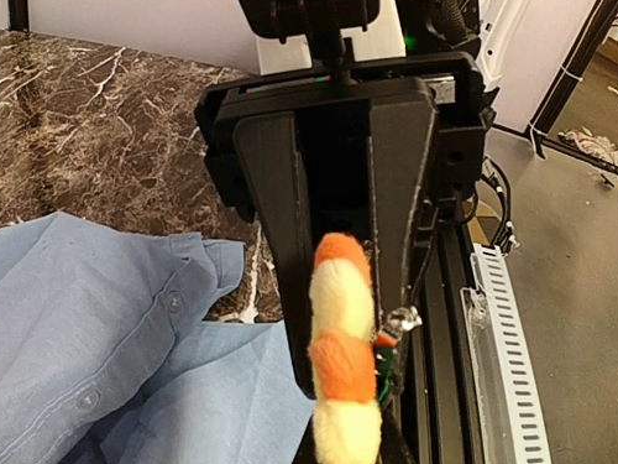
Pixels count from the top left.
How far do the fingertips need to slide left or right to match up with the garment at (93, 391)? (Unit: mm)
left 114 mm
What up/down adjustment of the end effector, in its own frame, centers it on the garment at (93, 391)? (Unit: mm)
down 58 mm
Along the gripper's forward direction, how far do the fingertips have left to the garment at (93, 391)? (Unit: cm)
5.2 cm
